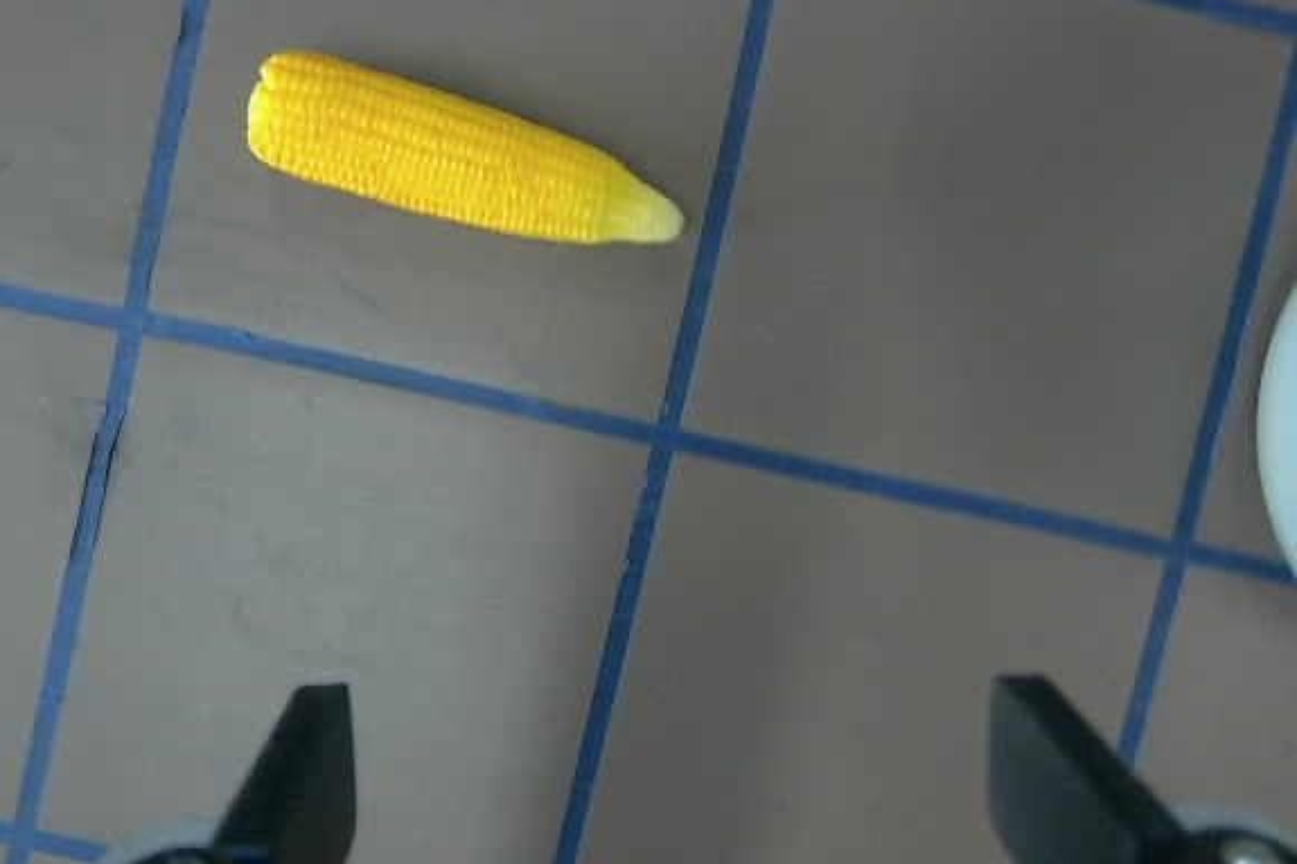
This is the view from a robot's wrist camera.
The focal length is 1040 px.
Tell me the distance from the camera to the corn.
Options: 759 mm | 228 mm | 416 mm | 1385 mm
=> 416 mm
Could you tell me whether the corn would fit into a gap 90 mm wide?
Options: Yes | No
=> Yes
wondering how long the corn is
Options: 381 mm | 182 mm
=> 182 mm
